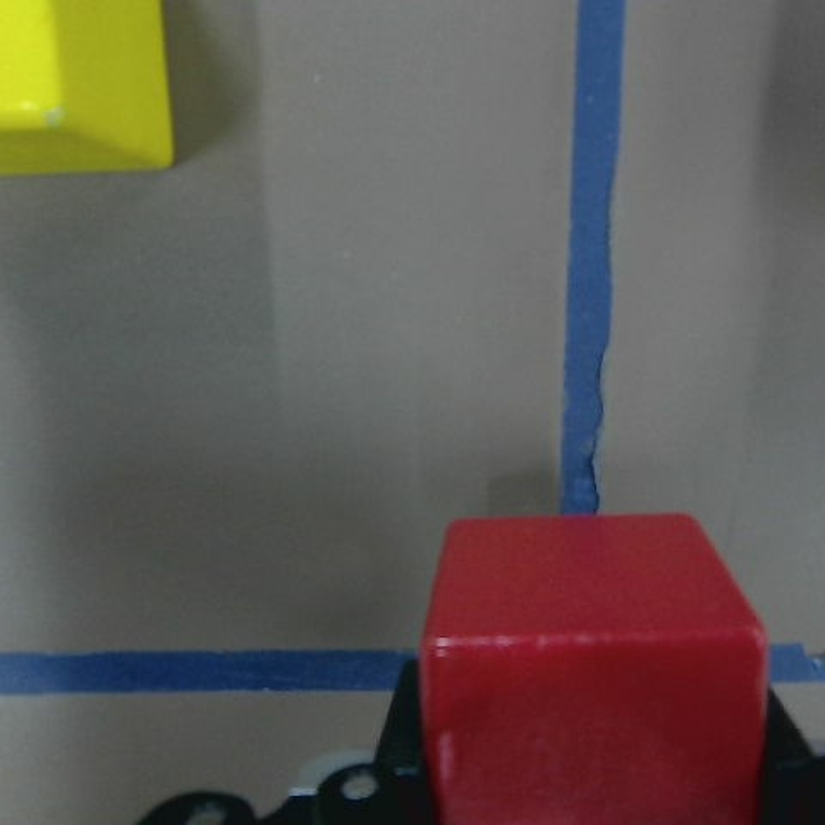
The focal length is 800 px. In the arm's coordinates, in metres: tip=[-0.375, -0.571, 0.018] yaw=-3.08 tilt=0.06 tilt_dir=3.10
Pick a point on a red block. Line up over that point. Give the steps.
Red block: pixel (595, 662)
Going straight down, the gripper lands at: (575, 701)
Error right in the picture ≈ -0.001 m
Error up in the picture ≈ 0.027 m
Picture right, in the arm's axes = (cos(yaw), sin(yaw)) = (cos(-3.08), sin(-3.08)) = (-0.998, -0.062)
Picture up, in the arm's axes = (-sin(yaw), cos(yaw)) = (0.062, -0.998)
Move = error right · picture right + error up · picture up = -0.001 · (-0.998, -0.062) + 0.027 · (0.062, -0.998) = (0.003, -0.027) m
Goal = tip + move = (-0.375, -0.571) + (0.003, -0.027) = (-0.372, -0.598) m
Length of the move = √(0.003² + (-0.027)²) = 0.027 m
Lined up already (within 0.02 m)? 0.027 ≥ 0.02, so no
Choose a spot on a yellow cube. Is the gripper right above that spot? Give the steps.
Yellow cube: pixel (64, 85)
Going straight down, the gripper lands at: (575, 701)
Error right in the picture ≈ -0.077 m
Error up in the picture ≈ 0.113 m
Picture right, in the arm's axes = (cos(yaw), sin(yaw)) = (cos(-3.08), sin(-3.08)) = (-0.998, -0.062)
Picture up, in the arm's axes = (-sin(yaw), cos(yaw)) = (0.062, -0.998)
Move = error right · picture right + error up · picture up = -0.077 · (-0.998, -0.062) + 0.113 · (0.062, -0.998) = (0.084, -0.108) m
Goal = tip + move = (-0.375, -0.571) + (0.084, -0.108) = (-0.291, -0.679) m
Length of the move = √(0.084² + (-0.108)²) = 0.137 m
Lined up (within 0.02 m)? 0.137 ≥ 0.02, so no
